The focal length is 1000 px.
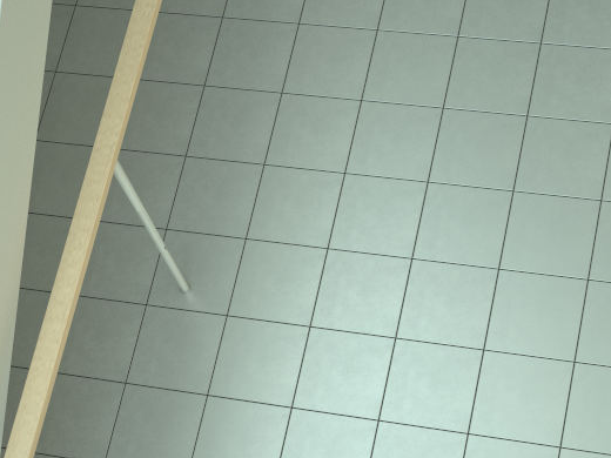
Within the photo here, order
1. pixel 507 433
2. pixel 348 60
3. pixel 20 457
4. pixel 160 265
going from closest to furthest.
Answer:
pixel 20 457, pixel 507 433, pixel 160 265, pixel 348 60

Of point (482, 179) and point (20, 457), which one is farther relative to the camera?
point (482, 179)

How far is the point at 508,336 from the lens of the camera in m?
3.62

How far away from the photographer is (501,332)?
11.9 ft

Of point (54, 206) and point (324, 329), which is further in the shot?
point (54, 206)

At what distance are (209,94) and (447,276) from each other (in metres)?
1.27

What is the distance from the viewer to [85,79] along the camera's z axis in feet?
14.8

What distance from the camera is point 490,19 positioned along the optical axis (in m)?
4.33

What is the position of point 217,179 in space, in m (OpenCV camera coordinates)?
(-0.34, -0.18, 4.17)

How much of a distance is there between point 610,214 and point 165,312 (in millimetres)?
1690

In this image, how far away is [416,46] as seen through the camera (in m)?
4.33

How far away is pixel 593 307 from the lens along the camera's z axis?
363 cm

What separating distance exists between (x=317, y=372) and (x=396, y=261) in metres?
0.52

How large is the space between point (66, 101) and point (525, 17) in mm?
1864

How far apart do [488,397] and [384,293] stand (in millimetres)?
564

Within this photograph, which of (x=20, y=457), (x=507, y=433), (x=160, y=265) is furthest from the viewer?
(x=160, y=265)

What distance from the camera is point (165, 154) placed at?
14.0ft

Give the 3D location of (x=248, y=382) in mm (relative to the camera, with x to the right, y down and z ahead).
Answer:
(-212, 544, 3696)

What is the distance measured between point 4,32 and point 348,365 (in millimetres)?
1546

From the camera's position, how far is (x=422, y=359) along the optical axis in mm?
3630

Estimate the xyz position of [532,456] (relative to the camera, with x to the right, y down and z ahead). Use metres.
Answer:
(0.79, 0.75, 3.38)

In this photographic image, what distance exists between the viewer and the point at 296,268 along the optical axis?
3907mm

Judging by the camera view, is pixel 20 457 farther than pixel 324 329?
No
